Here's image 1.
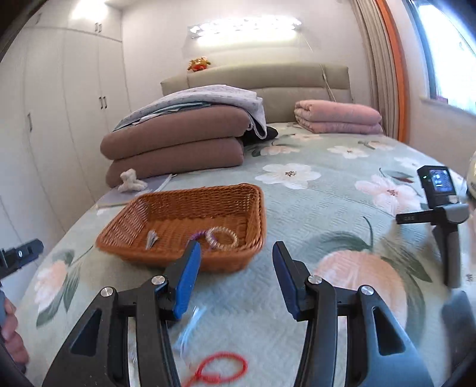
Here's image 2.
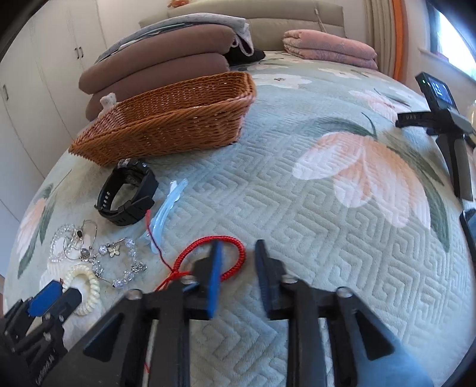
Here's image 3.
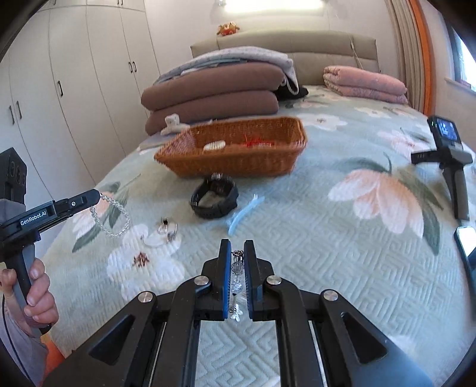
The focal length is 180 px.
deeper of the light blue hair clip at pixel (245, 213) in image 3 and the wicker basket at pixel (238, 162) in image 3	wicker basket
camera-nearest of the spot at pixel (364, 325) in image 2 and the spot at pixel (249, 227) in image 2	spot at pixel (364, 325) in image 2
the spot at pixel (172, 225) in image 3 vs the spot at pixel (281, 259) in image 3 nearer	spot at pixel (281, 259) in image 3
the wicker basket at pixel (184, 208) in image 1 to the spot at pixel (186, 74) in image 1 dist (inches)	65.0
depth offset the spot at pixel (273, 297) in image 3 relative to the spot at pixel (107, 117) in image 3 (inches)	-40.2
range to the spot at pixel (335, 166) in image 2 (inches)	6.8
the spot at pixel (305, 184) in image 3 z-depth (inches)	11.1
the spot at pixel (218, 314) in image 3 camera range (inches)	2.6
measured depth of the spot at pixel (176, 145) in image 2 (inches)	8.3
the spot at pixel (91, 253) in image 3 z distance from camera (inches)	9.5
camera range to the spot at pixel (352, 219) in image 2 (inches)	5.2
